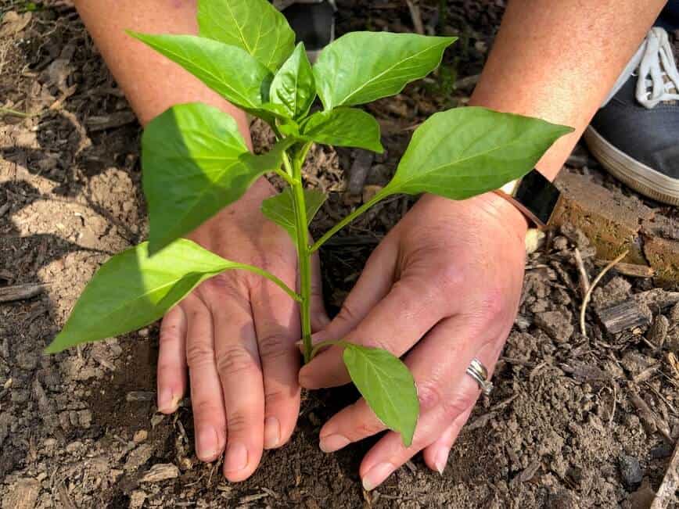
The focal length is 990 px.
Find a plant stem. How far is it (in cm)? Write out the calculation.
Pixel: (302, 248)
Edge pixels: (296, 155), (308, 360)
Size in pixels = √((308 - 296)² + (360 - 155)²) = 205 px
Physical size ≈ 10.6 cm
Distance = focal length · physical size / size in pixels = 990 · 10.6 / 205 = 51.2 cm
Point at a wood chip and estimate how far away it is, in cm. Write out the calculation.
Pixel: (630, 269)
Edge pixels: (596, 263), (655, 274)
Size in pixels = √((655 - 596)² + (274 - 263)²) = 60 px
Physical size ≈ 4.2 cm
Distance = focal length · physical size / size in pixels = 990 · 4.2 / 60 = 69.3 cm
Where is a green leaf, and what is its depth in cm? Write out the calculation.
Pixel: (471, 152)
Edge pixels: (383, 189), (569, 128)
Size in pixels = √((569 - 383)² + (189 - 128)²) = 196 px
Physical size ≈ 9.2 cm
Distance = focal length · physical size / size in pixels = 990 · 9.2 / 196 = 46.5 cm
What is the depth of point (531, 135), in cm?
45.1
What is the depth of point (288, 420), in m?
0.589
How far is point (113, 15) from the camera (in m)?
0.668
